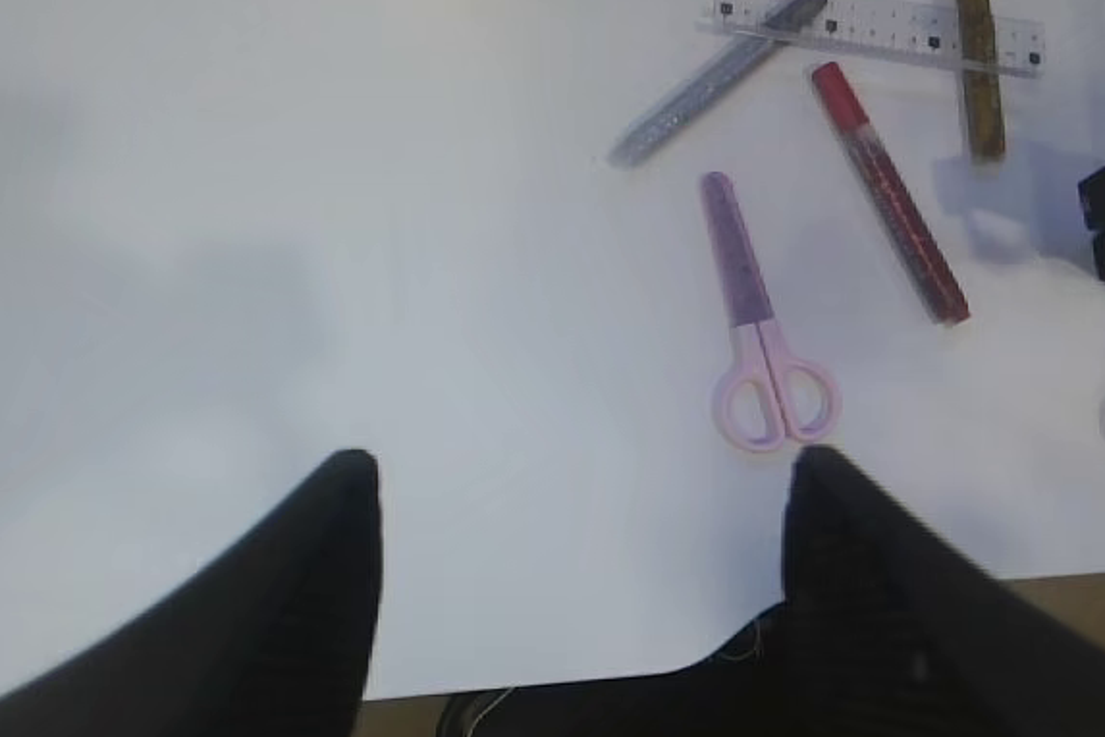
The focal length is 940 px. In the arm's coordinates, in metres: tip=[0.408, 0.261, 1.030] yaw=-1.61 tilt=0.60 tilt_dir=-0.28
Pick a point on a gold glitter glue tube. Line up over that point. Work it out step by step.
Gold glitter glue tube: at (974, 24)
Going straight down, the gripper lands at: (465, 481)
Offset right in the picture ≈ 0.230 m
Offset up in the picture ≈ 0.212 m
Picture right, in the arm's axes = (cos(yaw), sin(yaw)) = (cos(-1.61), sin(-1.61)) = (-0.039, -0.999)
Picture up, in the arm's axes = (-sin(yaw), cos(yaw)) = (0.999, -0.039)
Move = offset right × picture right + offset up × picture up = 0.230 × (-0.039, -0.999) + 0.212 × (0.999, -0.039) = (0.203, -0.238) m
Target = tip + move = (0.408, 0.261) + (0.203, -0.238) = (0.611, 0.023) m
Length of the move = √(0.203² + (-0.238)²) = 0.313 m
Lined up before the move (within 0.02 m)? 0.313 ≥ 0.02, so no
